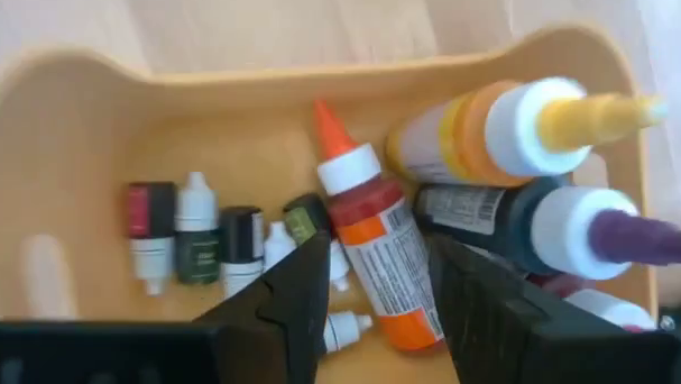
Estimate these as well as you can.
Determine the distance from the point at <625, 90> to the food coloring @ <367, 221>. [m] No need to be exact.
~0.10 meters
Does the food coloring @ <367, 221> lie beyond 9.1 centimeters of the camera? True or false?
true
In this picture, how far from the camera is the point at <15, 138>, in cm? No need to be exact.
It's about 10 centimeters away.
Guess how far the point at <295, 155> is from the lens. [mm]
I'd say 172 millimeters.
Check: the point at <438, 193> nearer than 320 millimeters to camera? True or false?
true
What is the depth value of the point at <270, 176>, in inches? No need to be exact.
7 inches, roughly.
